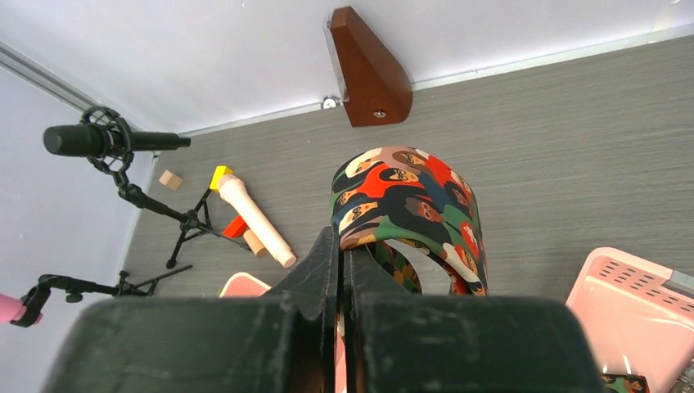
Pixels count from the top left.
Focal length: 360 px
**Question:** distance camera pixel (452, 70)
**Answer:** roughly 61.2cm

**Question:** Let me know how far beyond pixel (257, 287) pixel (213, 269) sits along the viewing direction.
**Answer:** roughly 14.7cm

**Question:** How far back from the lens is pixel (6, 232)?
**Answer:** roughly 64.5cm

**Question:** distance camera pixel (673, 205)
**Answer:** roughly 42.0cm

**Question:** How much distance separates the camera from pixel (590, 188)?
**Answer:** roughly 46.2cm

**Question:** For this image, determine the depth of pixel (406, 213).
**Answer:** roughly 13.0cm

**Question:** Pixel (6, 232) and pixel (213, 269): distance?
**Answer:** roughly 38.2cm

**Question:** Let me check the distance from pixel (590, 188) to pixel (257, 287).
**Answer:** roughly 47.6cm

